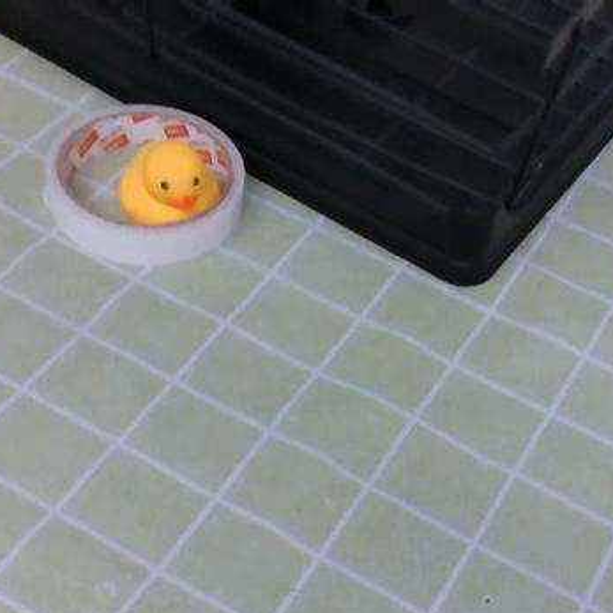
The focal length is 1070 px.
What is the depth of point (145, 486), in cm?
43.1
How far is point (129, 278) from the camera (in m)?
0.496
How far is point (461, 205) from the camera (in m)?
0.497
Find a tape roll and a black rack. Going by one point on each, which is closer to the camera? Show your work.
Tape roll: pixel (145, 244), depth ≈ 49.5 cm
Black rack: pixel (461, 105), depth ≈ 58.0 cm
Comparison: 49.5 < 58.0
Answer: tape roll
